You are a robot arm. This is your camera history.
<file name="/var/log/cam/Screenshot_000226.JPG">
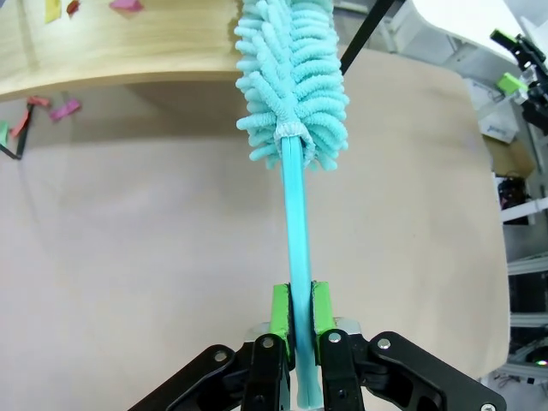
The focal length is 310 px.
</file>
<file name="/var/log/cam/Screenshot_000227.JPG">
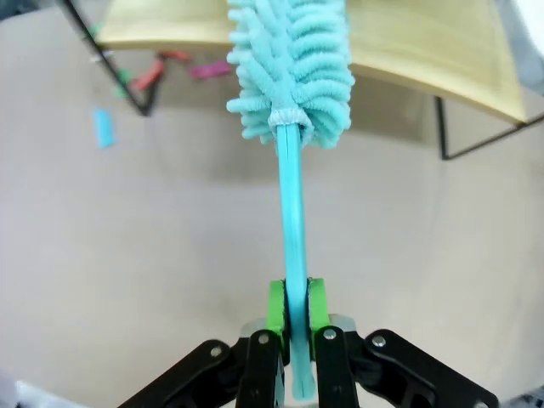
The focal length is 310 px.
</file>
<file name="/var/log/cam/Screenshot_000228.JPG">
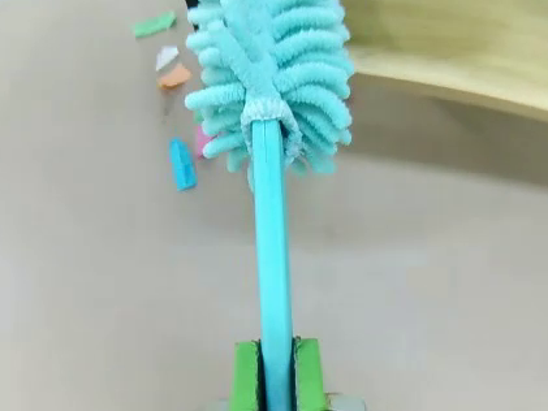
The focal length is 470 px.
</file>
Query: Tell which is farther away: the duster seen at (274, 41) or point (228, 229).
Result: point (228, 229)
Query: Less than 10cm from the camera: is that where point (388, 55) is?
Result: no
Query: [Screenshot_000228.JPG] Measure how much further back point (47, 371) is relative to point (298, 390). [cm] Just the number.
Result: 27.6
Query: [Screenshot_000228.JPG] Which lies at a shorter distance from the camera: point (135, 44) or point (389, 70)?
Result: point (389, 70)
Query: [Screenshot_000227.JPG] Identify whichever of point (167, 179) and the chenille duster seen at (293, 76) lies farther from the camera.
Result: point (167, 179)
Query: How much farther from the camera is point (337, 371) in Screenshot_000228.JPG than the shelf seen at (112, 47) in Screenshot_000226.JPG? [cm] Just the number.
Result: 16.3
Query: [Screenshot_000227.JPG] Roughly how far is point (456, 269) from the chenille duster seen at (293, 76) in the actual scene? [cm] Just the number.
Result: 36.6
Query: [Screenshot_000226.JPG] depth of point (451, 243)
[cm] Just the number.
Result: 44.9
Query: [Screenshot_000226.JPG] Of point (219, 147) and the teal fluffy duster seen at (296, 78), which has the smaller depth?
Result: teal fluffy duster seen at (296, 78)
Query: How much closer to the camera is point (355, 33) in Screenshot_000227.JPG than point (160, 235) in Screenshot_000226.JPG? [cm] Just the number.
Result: 14.7
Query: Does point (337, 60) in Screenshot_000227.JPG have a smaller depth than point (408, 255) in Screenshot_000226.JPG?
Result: yes
